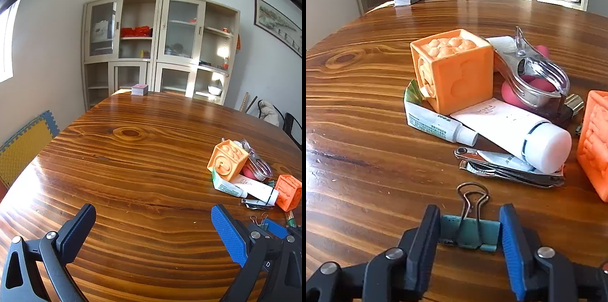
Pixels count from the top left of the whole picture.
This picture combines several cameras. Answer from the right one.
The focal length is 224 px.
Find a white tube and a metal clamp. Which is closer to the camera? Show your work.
White tube: at (520, 133), depth ≈ 12.8 cm
Metal clamp: at (531, 76), depth ≈ 17.0 cm
Depths: 12.8 < 17.0
Closer: white tube
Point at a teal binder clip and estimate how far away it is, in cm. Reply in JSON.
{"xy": [470, 231], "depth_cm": 11.5}
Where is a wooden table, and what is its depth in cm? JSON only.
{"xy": [335, 109], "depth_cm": 21.0}
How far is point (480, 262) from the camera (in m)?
0.114
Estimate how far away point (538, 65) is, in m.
0.168
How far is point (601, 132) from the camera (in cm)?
11.6
